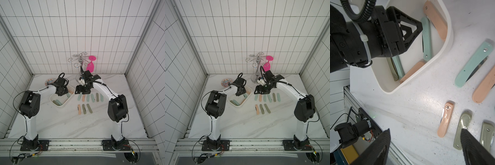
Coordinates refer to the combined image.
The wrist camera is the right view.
Q: For a straight-on approach to the mint-green knife at (426, 38), what lateral and vertical repositioning does the gripper need first?
A: That's 0.4 cm to the right and 7.6 cm up.
Q: Please tell me the depth of the mint-green knife at (426, 38) as seen from the camera.
A: Somewhere near 23.6 cm.
